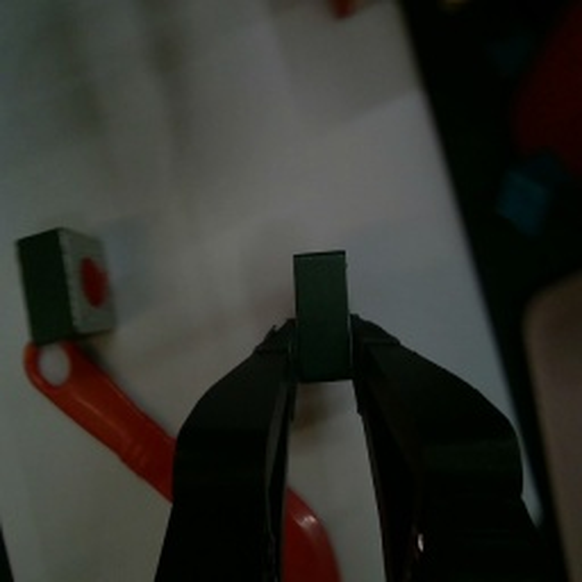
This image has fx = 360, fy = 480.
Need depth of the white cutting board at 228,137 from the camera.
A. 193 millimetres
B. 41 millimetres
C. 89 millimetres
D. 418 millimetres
A.
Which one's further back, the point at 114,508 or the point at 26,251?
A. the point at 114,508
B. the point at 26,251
A.
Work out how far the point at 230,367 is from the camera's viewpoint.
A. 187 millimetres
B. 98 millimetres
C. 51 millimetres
A.
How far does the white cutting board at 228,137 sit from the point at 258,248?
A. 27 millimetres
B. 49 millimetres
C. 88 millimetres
B.
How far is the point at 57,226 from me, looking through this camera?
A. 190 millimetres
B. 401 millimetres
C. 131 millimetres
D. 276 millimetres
A.
